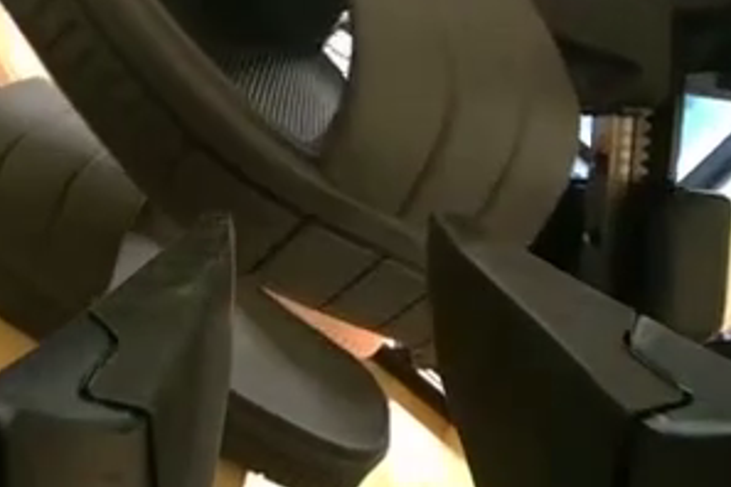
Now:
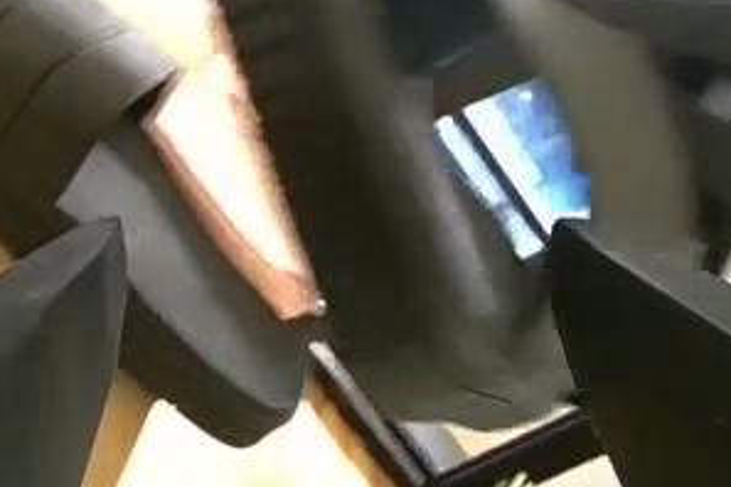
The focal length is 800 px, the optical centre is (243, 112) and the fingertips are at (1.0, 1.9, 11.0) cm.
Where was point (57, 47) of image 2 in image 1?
[70, 162]
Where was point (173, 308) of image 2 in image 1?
[243, 379]
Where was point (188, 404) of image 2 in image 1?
[276, 470]
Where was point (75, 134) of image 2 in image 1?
[104, 234]
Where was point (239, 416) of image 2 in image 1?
[331, 468]
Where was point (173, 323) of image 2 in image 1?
[245, 392]
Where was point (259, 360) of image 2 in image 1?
[341, 405]
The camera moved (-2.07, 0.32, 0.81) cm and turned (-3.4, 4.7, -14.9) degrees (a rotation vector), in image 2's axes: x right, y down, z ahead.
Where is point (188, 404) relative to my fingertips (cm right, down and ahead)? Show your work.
Same point in image 1: (276, 470)
Lens distortion: small
With the camera's turn undone = (276, 470) rotated by (3.4, -4.7, 14.9) degrees = (126, 405)
Shift in x = 126 − 188 = -62 px
Pixels from centre = 126 − 243 = -117 px
Depth = (focal length × move right − pixels from centre × move ahead) ÷ shift = (800 × (-2.07) − (-117) × 0.81) ÷ (-62) = (-1656 − (-94.77)) ÷ (-62) = -1561.23 ÷ (-62) = 25.2 cm
Right of the camera = (x − centre x) × depth ÷ focal length = (188 − 243) × 25.2 ÷ 800 = -1.7 cm
Down from the camera = (y − centre y) × depth ÷ focal length = (404 − 112) × 25.2 ÷ 800 = 9.2 cm
Offset = (right, down, depth) − fingertips = (-1.7, 9.2, 25.2) − (1.0, 1.9, 11.0) = (-2.7, 7.3, 14.2) cm
Would closing now pinch that exact spot? no
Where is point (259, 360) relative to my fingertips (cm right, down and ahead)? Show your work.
Same point in image 1: (341, 405)
Lens distortion: small
With the camera's turn undone = (341, 405) rotated by (3.4, -4.7, 14.9) degrees = (204, 358)
Shift in x = 204 − 259 = -55 px
Pixels from centre = 204 − 243 = -39 px
Depth = (focal length × move right − pixels from centre × move ahead) ÷ shift = (800 × (-2.07) − (-39) × 0.81) ÷ (-55) = (-1656 − (-31.59)) ÷ (-55) = -1624.41 ÷ (-55) = 29.5 cm
Right of the camera = (x − centre x) × depth ÷ focal length = (259 − 243) × 29.5 ÷ 800 = 0.6 cm
Down from the camera = (y − centre y) × depth ÷ focal length = (360 − 112) × 29.5 ÷ 800 = 9.1 cm
Offset = (right, down, depth) − fingertips = (0.6, 9.1, 29.5) − (1.0, 1.9, 11.0) = (-0.4, 7.2, 18.5) cm
Would closing now pinch that exact spot? no
